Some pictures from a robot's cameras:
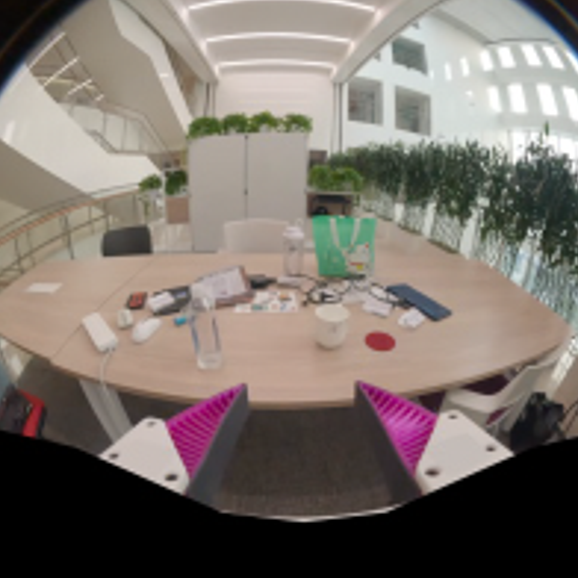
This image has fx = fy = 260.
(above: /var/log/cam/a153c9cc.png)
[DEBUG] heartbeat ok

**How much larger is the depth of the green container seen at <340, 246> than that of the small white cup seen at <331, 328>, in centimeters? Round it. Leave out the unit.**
41

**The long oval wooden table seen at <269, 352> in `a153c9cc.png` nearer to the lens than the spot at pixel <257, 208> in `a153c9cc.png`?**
Yep

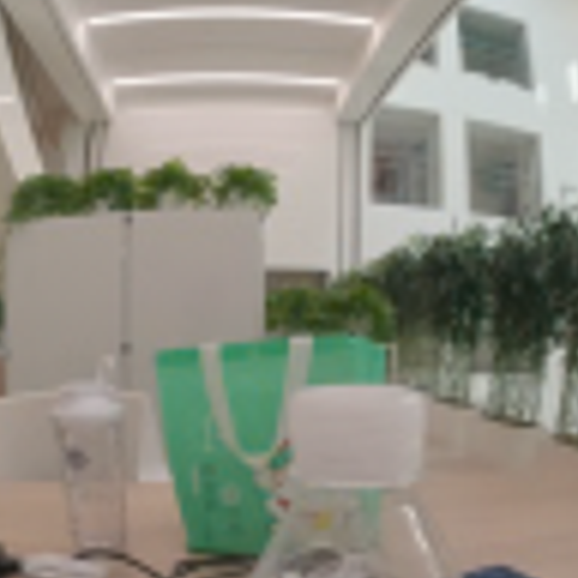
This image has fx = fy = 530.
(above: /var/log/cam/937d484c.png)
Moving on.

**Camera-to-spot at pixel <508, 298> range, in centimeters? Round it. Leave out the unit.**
342

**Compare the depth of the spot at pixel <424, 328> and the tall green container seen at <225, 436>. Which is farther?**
spot at pixel <424, 328>

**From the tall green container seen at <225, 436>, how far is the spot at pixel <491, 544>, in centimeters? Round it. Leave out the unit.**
37

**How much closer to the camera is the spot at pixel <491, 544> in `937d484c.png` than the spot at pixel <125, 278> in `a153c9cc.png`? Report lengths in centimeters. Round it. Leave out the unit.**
48

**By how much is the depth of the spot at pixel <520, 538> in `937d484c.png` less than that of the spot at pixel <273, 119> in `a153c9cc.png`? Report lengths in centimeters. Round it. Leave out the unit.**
214

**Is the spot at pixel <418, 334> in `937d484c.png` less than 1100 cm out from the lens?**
Yep

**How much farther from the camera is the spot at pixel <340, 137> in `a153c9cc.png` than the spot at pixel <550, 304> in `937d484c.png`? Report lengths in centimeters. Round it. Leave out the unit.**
368

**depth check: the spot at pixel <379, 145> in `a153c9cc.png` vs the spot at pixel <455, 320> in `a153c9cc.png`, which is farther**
spot at pixel <379, 145> in `a153c9cc.png`

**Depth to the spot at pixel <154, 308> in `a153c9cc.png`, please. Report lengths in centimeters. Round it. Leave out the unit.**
78

